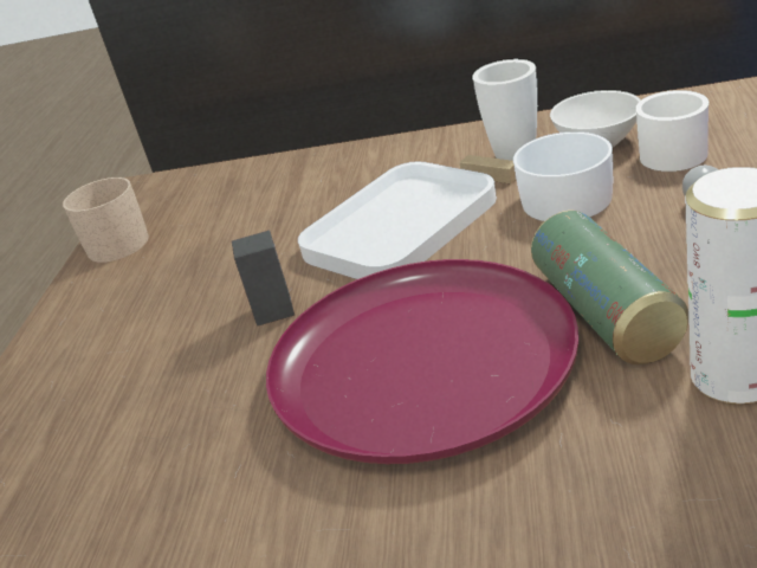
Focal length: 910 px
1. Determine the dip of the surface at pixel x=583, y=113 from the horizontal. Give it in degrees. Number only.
56
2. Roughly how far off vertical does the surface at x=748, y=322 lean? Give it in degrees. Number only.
0
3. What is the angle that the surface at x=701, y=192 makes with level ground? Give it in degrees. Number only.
1
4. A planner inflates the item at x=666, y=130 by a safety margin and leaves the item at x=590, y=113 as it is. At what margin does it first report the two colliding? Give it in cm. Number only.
0.5
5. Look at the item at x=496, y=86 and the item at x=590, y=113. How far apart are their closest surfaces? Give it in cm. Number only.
1.3
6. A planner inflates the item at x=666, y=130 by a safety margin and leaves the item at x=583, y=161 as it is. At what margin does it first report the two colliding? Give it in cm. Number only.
4.2
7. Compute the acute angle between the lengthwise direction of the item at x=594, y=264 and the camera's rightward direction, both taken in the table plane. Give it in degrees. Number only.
74
